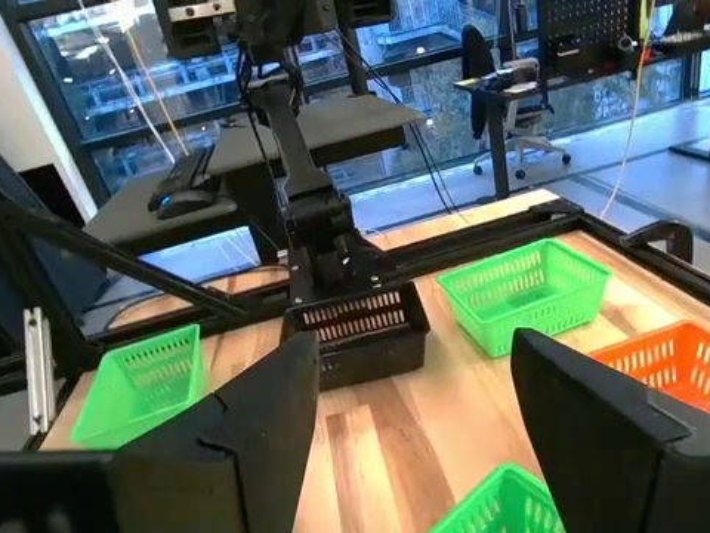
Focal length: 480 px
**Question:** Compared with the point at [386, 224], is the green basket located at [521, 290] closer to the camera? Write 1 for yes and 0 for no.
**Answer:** 1

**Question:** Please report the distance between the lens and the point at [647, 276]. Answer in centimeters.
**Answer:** The depth is 54.9 centimeters.

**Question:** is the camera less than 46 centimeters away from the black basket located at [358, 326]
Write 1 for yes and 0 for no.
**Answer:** 0

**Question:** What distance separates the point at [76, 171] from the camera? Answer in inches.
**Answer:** It's 128.6 inches away.

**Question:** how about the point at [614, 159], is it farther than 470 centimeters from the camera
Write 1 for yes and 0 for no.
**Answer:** 0

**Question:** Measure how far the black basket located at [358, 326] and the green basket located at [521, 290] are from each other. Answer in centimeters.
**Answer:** Roughly 20.6 centimeters in a straight line.

